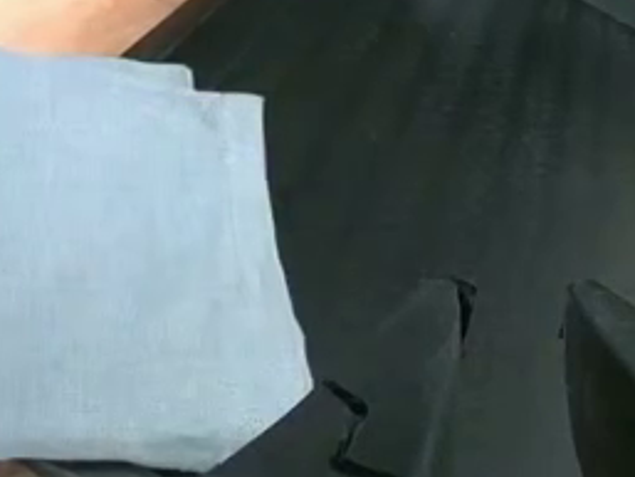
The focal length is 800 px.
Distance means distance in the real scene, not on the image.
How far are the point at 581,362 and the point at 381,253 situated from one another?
0.182m

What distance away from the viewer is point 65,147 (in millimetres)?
236

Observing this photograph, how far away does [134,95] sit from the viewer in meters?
0.253

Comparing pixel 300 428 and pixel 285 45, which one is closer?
pixel 300 428

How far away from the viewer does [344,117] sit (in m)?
0.315

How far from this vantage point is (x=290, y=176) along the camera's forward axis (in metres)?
0.280

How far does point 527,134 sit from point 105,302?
0.217m

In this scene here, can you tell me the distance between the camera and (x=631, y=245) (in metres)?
0.326

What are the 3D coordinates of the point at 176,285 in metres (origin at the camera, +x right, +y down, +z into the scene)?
(-0.036, 0.012, 0.220)

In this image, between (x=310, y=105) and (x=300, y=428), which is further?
(x=310, y=105)

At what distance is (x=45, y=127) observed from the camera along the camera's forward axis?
0.776 ft

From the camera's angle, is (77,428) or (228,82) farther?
(228,82)

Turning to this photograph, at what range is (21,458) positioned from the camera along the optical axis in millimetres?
177

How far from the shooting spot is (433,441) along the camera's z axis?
2.93 inches

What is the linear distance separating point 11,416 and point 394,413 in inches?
5.19

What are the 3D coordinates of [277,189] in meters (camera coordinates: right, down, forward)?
(-0.012, -0.017, 0.274)

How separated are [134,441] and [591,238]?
0.206 metres

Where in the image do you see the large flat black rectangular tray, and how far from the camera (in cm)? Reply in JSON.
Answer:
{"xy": [532, 117], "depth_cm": 36.7}
